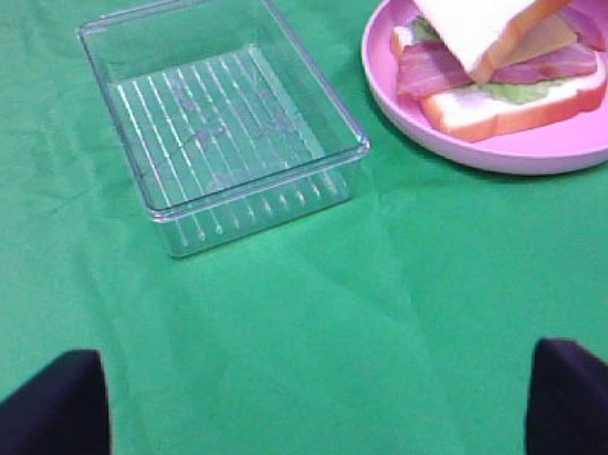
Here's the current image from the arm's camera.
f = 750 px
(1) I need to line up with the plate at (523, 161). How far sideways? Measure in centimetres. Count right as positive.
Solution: 13.3
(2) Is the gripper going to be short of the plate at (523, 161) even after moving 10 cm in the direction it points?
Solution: Yes
